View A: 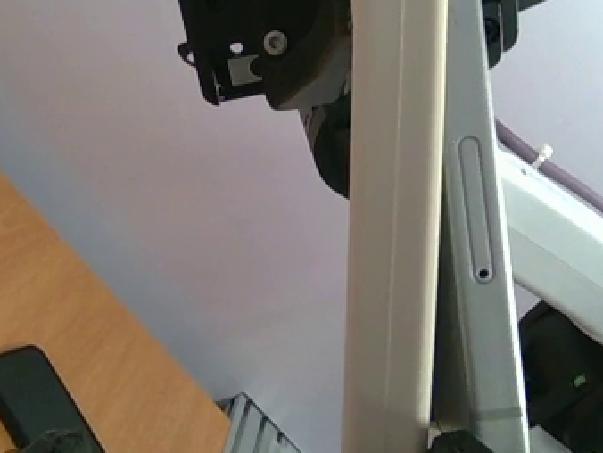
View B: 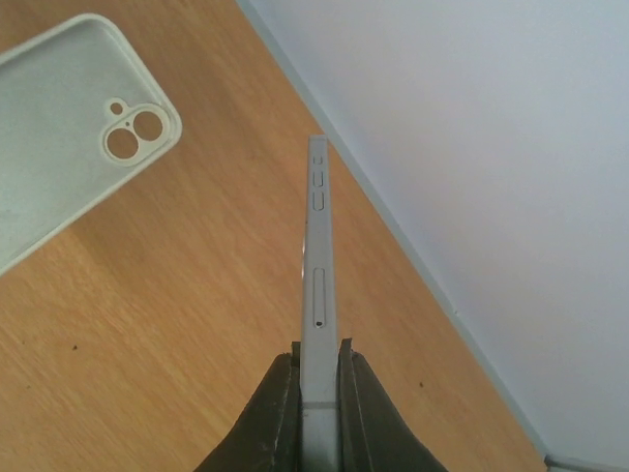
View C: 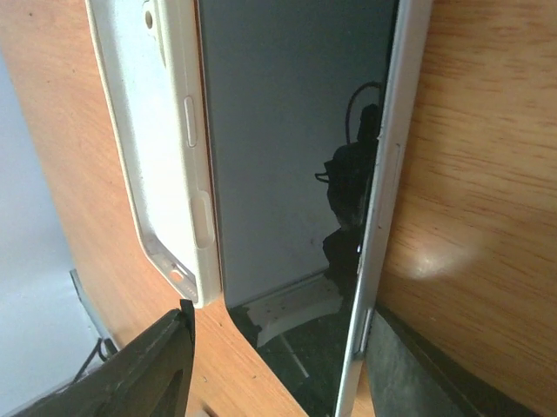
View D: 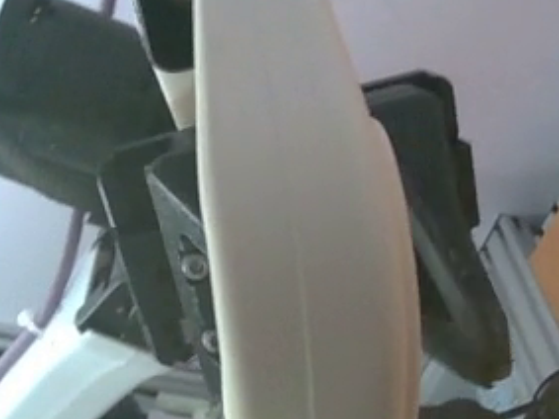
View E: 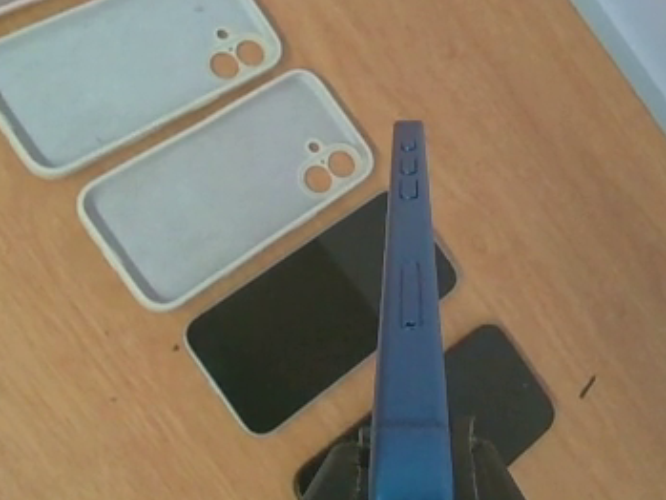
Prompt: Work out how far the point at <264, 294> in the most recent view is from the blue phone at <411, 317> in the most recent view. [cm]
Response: 29.4 centimetres

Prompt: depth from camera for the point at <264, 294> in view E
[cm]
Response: 39.7 centimetres

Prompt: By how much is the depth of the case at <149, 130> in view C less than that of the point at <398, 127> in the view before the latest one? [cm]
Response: 2.8 centimetres

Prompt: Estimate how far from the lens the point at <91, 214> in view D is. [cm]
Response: 30.9 centimetres

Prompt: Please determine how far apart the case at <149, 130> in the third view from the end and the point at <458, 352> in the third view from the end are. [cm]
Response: 15.0 centimetres

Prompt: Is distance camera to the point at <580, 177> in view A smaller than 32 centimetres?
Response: No

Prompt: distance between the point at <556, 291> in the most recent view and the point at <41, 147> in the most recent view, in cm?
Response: 30.1 centimetres

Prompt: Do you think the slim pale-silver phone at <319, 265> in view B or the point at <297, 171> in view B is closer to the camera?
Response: The slim pale-silver phone at <319, 265> in view B

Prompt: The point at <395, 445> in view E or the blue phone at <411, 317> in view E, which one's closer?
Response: The point at <395, 445> in view E

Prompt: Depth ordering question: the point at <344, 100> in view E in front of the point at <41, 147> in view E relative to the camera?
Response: No

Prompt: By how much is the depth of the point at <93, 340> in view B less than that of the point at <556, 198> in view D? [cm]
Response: 46.6 centimetres

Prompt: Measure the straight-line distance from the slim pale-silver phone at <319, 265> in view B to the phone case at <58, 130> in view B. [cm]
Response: 18.1 centimetres

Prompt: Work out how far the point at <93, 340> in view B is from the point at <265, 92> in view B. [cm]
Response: 31.8 centimetres

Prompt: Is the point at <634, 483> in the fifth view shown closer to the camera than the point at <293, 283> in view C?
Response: No

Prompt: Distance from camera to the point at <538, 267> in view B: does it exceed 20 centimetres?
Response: Yes

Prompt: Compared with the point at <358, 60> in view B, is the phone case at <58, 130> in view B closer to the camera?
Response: Yes

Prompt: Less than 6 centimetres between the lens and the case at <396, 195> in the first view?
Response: No

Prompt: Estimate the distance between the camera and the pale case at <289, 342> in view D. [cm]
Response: 5.9 centimetres

